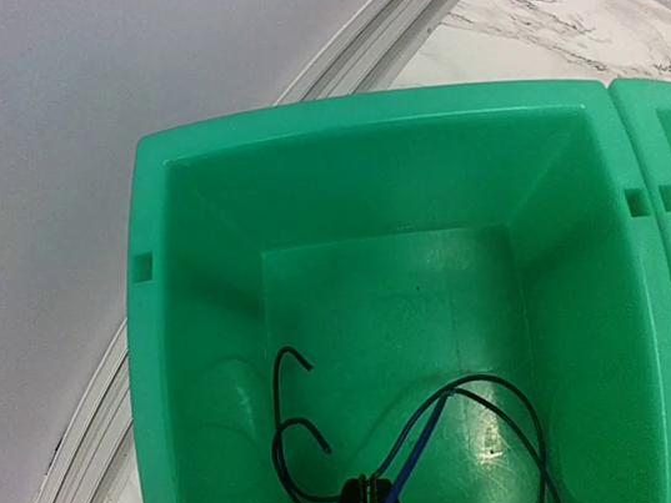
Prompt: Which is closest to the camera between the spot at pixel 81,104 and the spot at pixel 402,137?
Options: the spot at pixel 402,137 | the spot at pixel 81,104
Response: the spot at pixel 402,137

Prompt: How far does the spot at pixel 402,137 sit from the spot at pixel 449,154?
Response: 1.6 centimeters

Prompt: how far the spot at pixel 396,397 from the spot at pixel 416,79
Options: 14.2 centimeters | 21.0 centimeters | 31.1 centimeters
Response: 14.2 centimeters

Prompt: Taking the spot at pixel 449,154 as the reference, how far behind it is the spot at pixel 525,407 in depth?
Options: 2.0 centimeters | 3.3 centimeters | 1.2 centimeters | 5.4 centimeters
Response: 3.3 centimeters

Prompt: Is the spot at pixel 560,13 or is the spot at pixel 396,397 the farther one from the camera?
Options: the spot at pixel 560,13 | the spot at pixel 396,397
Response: the spot at pixel 560,13

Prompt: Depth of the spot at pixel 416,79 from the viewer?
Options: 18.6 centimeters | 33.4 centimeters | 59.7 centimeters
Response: 18.6 centimeters

